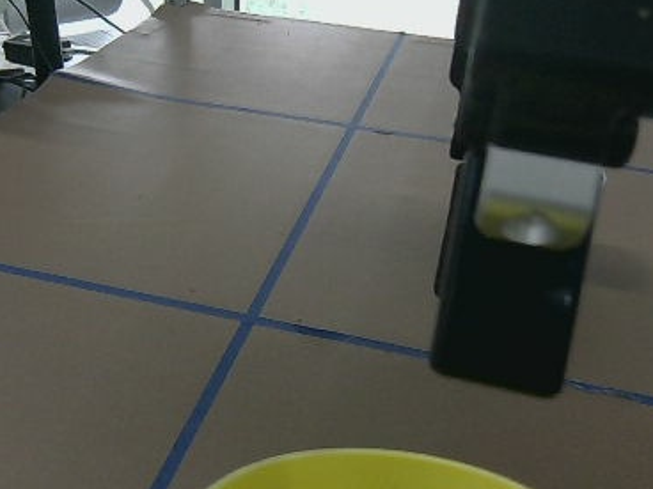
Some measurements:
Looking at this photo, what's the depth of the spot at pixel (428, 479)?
23.8cm
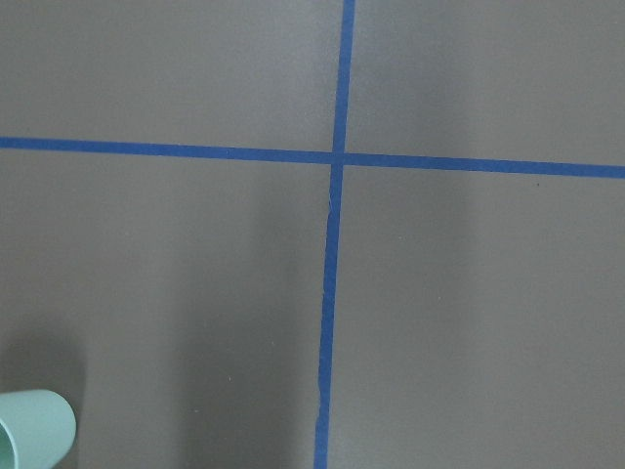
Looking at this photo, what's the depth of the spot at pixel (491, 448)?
33.8cm
